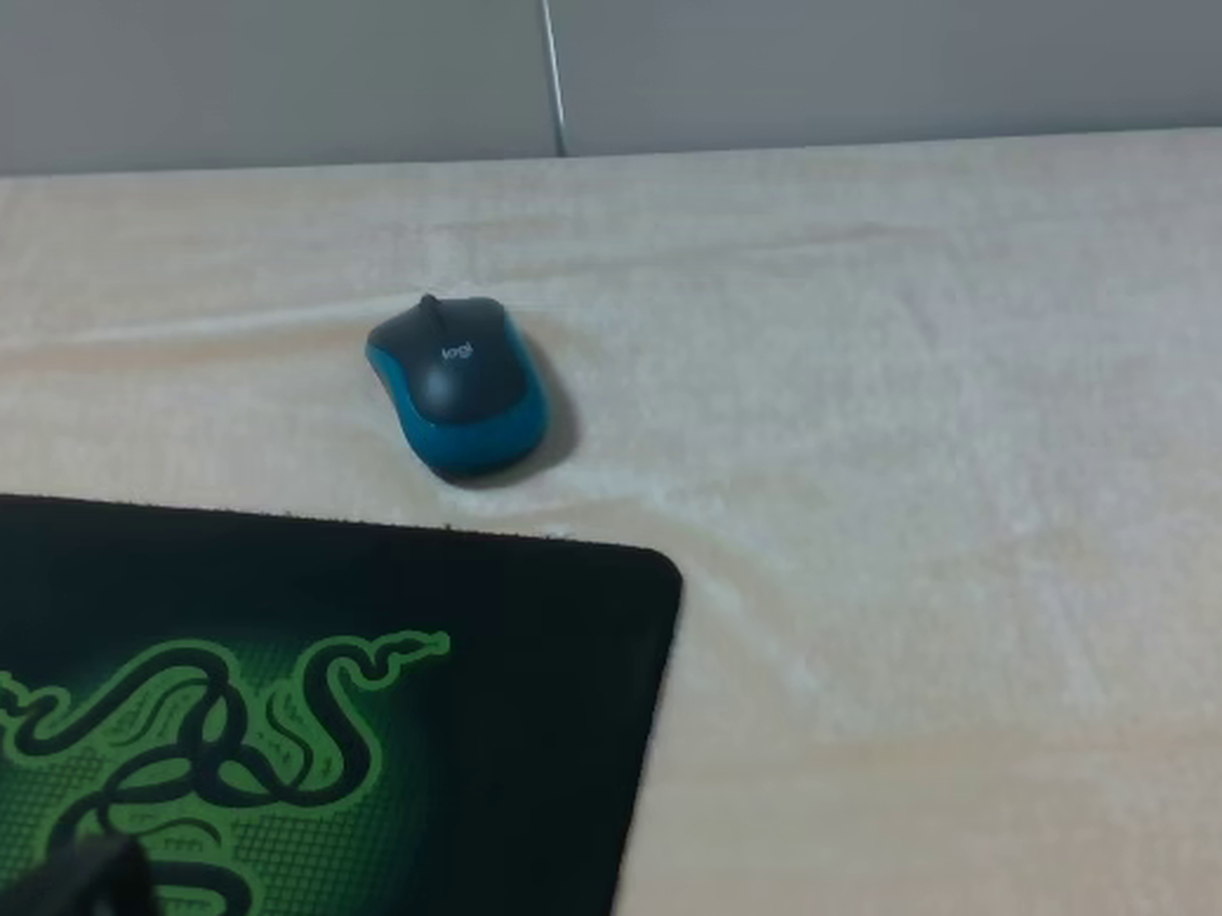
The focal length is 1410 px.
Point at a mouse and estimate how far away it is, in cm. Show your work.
Position in the image: (453, 361)
Edges: (398, 412), (528, 351)
Span in the image = √((528 - 398)² + (412 - 351)²) = 144 px
Physical span ≈ 5.4 cm
Depth = focal length · physical span / span in the image = 1410 · 5.4 / 144 = 52.9 cm
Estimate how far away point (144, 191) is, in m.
0.662
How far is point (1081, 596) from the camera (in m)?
0.474
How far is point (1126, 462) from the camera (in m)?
0.514
